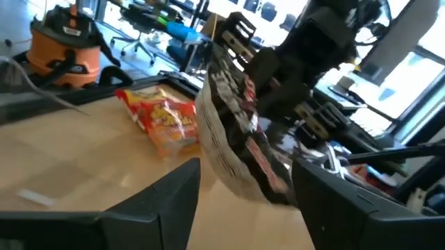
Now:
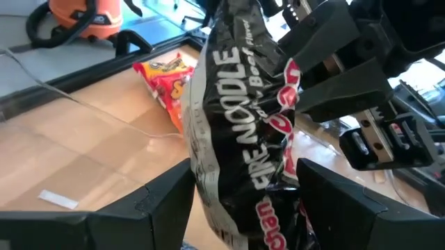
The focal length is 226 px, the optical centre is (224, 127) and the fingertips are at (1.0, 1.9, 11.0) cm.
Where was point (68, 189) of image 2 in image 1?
[46, 189]
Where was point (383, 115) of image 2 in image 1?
[313, 108]
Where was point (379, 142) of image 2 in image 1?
[317, 125]
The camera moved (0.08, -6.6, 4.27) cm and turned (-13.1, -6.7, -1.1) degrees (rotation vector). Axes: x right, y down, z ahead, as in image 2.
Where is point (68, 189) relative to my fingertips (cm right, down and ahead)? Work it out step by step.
In image 1: (46, 189)
Lens distortion: small
With the camera's turn undone = (46, 189) rotated by (13.1, 6.7, 1.1) degrees = (90, 130)
Shift in y = 130 - 189 = -59 px
Pixels from centre = 130 - 127 = 3 px
Depth = (focal length * move down - pixels from centre * move ahead) / shift = (226 * (-6.6) - 3 * 4.27) / (-59) = (-1491.6 - 12.81) / (-59) = -1504.41 / (-59) = 25.5 cm
Right of the camera: about -17.9 cm
Down from the camera: about 7.2 cm
Offset = (right, down, depth) - fingertips = (-17.9, 7.2, 25.5) - (1.0, 1.9, 11.0) = (-18.9, 5.3, 14.5) cm
Between the fingers? no
